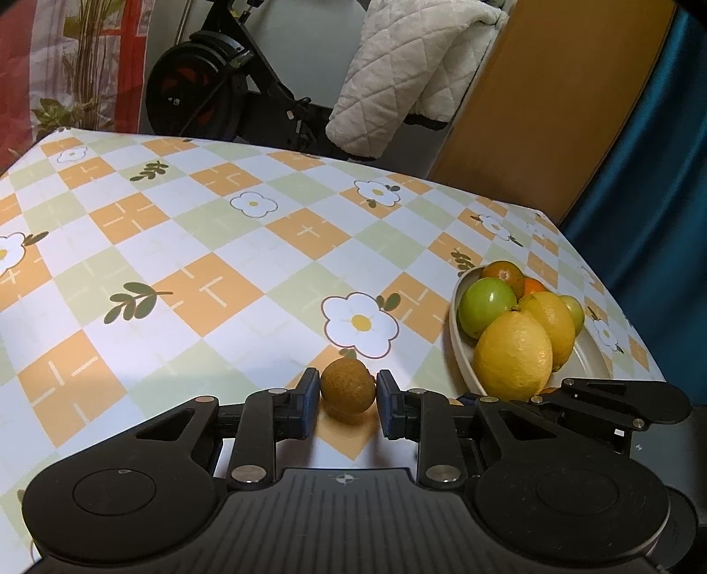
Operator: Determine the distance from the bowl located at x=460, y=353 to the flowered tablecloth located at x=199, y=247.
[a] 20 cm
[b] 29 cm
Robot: [a]
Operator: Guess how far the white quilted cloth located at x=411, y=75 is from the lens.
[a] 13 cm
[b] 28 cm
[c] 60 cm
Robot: [c]
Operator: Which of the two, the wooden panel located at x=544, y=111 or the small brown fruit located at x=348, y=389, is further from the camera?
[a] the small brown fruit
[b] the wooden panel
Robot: [b]
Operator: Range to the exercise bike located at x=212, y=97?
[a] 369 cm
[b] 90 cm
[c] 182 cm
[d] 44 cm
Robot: [b]
